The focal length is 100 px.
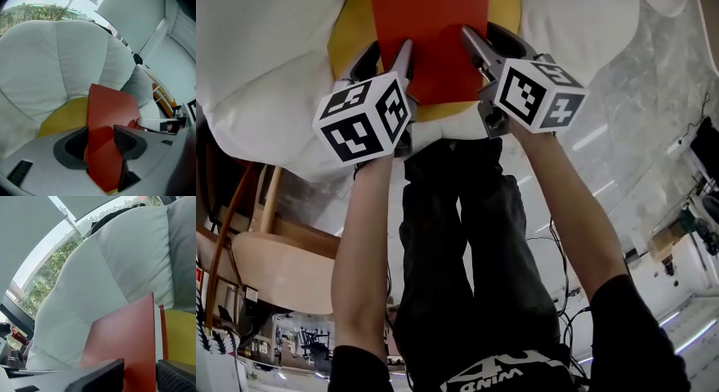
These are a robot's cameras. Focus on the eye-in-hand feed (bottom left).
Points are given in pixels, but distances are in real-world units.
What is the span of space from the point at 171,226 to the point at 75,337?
42.3cm

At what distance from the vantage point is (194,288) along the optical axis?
0.130 meters

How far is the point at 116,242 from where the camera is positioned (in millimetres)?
275

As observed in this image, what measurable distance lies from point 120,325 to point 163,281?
16.4cm

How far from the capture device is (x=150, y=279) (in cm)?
22.4

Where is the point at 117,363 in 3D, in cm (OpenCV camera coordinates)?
(1.4, 6.4, 8.1)

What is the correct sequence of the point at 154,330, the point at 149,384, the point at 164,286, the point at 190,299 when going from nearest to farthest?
the point at 149,384, the point at 154,330, the point at 190,299, the point at 164,286

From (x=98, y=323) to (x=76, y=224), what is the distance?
2.731ft

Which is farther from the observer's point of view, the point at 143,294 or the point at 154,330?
the point at 143,294

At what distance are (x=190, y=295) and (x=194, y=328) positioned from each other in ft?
0.222

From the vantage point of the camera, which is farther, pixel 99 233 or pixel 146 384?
pixel 99 233

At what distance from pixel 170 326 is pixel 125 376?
0.145m

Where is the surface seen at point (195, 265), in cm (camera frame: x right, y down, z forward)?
(16.1, -6.1, 12.2)

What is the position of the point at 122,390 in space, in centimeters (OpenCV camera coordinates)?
(1.6, 10.3, 7.9)

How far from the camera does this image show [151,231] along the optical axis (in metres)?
0.213

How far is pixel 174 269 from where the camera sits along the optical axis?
0.182 metres

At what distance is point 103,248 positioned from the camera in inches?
12.61

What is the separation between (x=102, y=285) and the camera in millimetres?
319

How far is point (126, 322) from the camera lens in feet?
0.406

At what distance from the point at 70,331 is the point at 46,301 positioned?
174 mm

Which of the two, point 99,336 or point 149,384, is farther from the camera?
point 99,336

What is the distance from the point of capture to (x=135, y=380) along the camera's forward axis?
0.077m

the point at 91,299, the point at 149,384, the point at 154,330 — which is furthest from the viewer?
the point at 91,299
